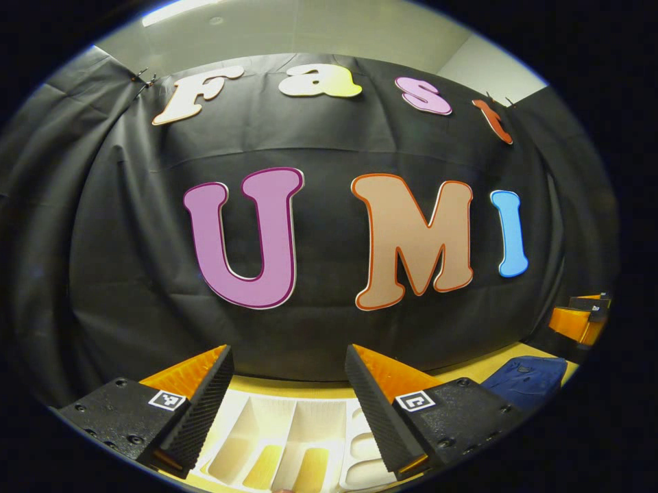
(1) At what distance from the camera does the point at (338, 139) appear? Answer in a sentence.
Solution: In camera coordinates, the point at (338, 139) has a depth of 17.6 inches.
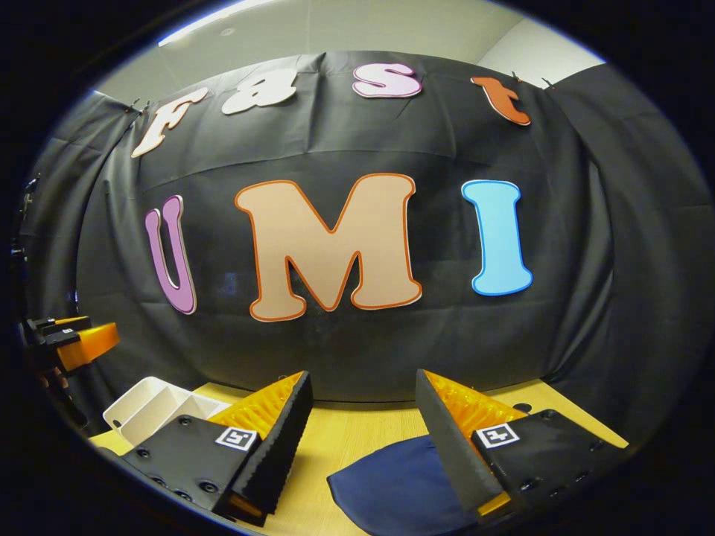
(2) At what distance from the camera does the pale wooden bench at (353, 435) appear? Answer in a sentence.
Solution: In camera coordinates, the pale wooden bench at (353, 435) has a depth of 16.4 inches.
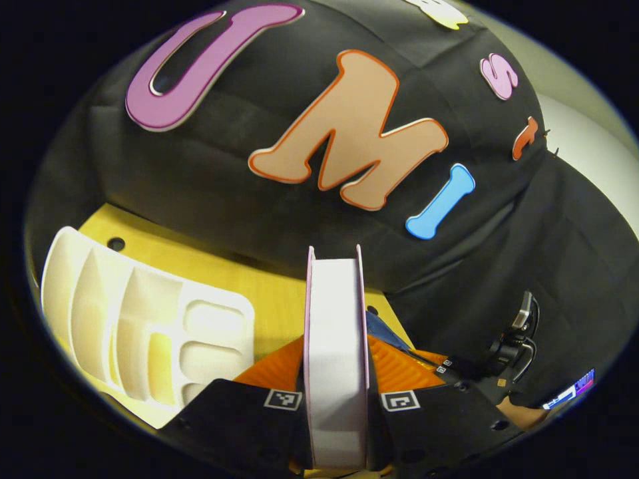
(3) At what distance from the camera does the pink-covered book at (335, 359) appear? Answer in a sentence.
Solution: In camera coordinates, the pink-covered book at (335, 359) has a depth of 3.6 inches.
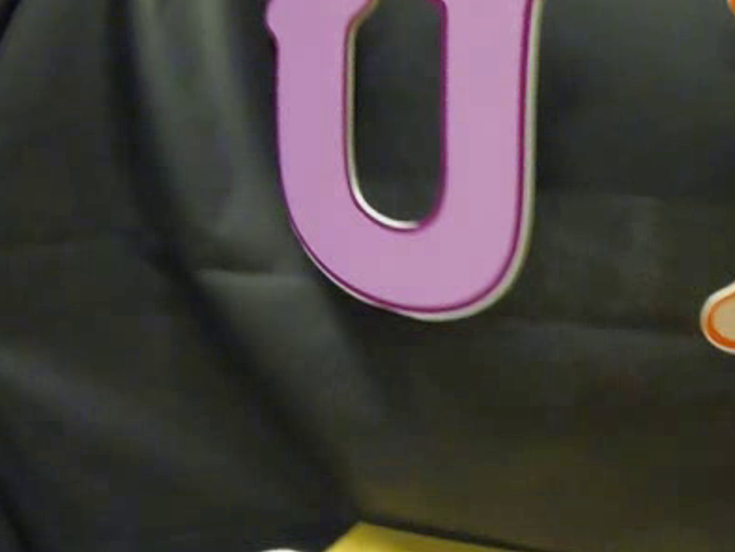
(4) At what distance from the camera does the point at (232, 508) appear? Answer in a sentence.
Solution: In camera coordinates, the point at (232, 508) has a depth of 23.8 inches.
